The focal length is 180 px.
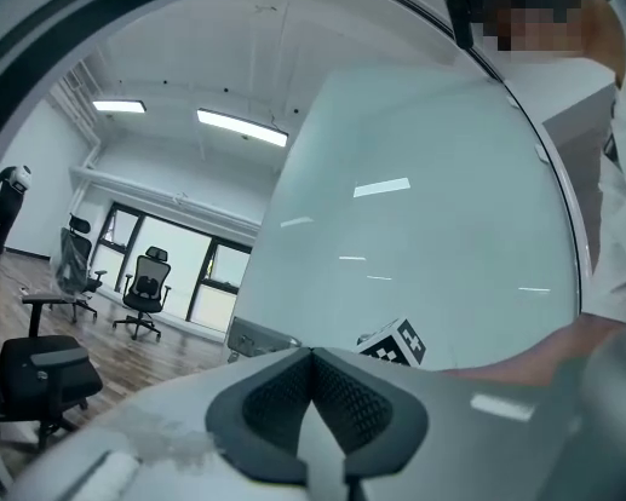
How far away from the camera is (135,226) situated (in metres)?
2.52

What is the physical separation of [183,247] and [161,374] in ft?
7.29

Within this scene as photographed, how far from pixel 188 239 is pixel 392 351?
3.52 m

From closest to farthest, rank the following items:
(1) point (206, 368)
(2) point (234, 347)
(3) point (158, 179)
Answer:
(2) point (234, 347), (1) point (206, 368), (3) point (158, 179)

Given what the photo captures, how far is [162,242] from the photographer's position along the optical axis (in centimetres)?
268.4

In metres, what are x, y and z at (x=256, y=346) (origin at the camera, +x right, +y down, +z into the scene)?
(-0.114, 0.195, 0.334)

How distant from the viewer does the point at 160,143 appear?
2544 mm

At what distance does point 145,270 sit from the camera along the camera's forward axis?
191.0 cm

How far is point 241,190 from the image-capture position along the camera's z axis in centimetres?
293.9

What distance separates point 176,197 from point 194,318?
2008mm

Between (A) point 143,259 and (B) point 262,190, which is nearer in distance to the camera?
(A) point 143,259

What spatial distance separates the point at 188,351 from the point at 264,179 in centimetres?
292.2

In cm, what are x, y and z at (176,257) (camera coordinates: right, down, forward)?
(-238.1, 11.0, 272.7)

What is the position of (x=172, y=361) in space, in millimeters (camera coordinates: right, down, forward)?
(-1464, 1167, 1441)

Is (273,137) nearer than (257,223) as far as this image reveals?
Yes

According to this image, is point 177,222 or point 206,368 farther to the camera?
point 177,222

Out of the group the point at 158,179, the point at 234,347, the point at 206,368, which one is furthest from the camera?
the point at 158,179

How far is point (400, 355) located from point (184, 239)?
355.2cm

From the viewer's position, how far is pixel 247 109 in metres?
2.00

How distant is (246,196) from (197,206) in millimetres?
846

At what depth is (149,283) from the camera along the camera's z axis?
191.5 cm

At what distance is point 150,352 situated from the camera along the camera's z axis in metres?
1.37

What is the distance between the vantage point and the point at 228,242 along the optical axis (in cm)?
304.2
